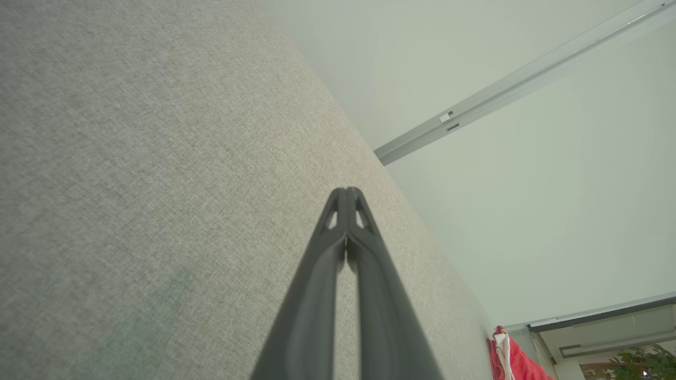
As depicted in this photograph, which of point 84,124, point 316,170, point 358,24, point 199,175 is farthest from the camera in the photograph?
point 358,24

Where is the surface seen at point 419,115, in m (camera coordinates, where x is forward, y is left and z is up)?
(0.685, -0.214, 0.177)

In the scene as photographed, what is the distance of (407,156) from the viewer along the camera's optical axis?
0.77 metres

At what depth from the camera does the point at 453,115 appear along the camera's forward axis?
0.65 meters

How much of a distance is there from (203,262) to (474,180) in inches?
30.39

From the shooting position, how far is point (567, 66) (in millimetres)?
527

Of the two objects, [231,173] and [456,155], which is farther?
[456,155]

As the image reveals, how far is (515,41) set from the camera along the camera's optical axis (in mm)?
528

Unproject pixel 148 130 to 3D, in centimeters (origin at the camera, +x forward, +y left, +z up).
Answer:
(14.5, 10.9, 3.0)

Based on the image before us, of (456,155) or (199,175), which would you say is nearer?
(199,175)

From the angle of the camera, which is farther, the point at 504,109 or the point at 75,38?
the point at 504,109

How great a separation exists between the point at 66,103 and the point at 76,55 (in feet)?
0.11

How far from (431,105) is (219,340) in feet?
2.18

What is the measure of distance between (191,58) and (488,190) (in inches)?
31.33

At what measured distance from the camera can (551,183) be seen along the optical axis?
0.69 metres

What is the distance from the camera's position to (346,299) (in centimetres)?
21.6

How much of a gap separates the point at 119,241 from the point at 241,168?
0.285 ft

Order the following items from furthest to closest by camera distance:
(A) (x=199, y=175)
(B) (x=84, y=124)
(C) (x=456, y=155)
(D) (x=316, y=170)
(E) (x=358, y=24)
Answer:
(C) (x=456, y=155)
(E) (x=358, y=24)
(D) (x=316, y=170)
(A) (x=199, y=175)
(B) (x=84, y=124)

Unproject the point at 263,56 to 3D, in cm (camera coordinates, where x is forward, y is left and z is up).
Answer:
(28.4, 8.3, 14.0)

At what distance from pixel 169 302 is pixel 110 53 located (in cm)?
14.6

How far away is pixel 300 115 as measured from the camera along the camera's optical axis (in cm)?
29.1

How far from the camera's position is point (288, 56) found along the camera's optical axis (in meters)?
0.34

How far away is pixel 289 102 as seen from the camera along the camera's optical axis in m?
0.28
